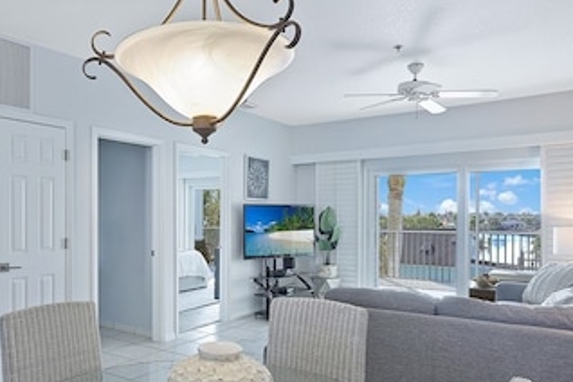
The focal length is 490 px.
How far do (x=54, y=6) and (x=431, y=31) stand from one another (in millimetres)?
2515

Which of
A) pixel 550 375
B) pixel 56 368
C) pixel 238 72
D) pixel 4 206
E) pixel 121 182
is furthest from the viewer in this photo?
pixel 121 182

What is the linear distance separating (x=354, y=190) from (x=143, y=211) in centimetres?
303

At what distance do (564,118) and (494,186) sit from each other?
99cm

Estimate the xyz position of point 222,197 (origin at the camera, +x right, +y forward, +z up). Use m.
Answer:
(-0.78, 5.71, -0.09)

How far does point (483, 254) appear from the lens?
622 centimetres

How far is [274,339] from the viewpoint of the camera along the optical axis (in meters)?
2.24

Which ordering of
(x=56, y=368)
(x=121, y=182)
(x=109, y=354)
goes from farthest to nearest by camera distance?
(x=121, y=182) → (x=109, y=354) → (x=56, y=368)

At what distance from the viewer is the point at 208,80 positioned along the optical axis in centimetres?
130

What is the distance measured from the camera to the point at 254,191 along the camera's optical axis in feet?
20.3

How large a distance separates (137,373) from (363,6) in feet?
8.27

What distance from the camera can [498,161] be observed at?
6130 millimetres

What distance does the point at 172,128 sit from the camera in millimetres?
4768

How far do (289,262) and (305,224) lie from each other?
56cm

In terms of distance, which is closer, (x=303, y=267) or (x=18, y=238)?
(x=18, y=238)

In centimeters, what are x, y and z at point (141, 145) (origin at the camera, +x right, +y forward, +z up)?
(-144, 470, 45)

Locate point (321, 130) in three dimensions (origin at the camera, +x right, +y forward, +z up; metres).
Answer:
(0.42, 6.93, 0.79)

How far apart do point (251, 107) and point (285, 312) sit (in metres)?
3.68

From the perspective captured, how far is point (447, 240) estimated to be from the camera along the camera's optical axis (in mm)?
6452

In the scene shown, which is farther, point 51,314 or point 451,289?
point 451,289

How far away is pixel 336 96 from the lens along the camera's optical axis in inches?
214

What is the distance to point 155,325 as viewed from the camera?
469cm

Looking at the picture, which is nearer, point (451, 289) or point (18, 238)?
point (18, 238)
